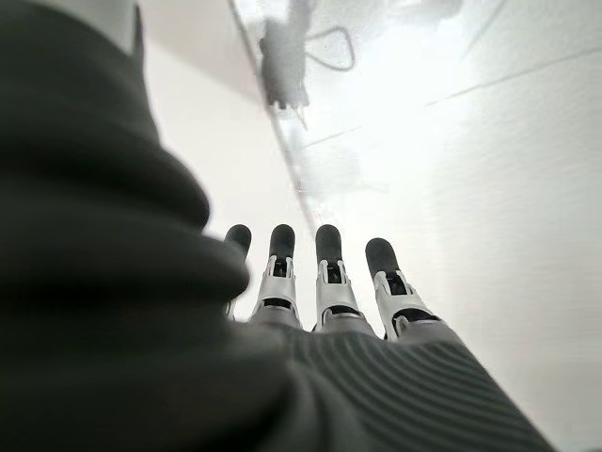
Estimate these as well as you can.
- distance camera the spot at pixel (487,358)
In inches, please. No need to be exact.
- approximately 28 inches
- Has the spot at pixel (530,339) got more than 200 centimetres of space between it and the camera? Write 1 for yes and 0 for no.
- 0
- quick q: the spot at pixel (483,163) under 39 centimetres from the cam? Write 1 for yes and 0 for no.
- 0
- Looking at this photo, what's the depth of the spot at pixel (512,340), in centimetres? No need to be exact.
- approximately 67 centimetres
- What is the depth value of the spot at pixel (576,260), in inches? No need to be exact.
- approximately 22 inches
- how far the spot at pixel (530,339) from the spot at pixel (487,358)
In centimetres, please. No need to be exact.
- approximately 11 centimetres
